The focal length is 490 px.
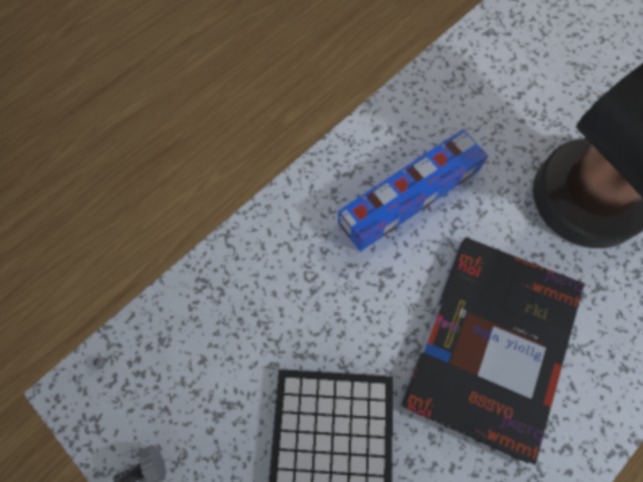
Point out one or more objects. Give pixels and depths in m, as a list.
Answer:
- book (496, 350): 0.546 m
- box (411, 189): 0.595 m
- bolt (146, 469): 0.490 m

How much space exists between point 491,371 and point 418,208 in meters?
0.210

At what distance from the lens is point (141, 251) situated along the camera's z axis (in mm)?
1543

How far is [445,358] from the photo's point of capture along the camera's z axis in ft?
1.782

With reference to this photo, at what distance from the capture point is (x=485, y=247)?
1.933 feet

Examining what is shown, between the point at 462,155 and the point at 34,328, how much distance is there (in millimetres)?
1396

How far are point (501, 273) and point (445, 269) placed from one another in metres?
0.066

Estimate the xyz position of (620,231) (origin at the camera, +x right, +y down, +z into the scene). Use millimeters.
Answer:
(356, -11, 579)

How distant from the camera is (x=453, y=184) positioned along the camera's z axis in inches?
24.33

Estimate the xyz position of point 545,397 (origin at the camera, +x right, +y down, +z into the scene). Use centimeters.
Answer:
(24.4, 17.1, 52.8)

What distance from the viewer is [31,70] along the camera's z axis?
5.888ft

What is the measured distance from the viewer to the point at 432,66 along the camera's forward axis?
70.8 centimetres

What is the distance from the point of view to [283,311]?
58.4 cm

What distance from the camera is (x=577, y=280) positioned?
595 mm
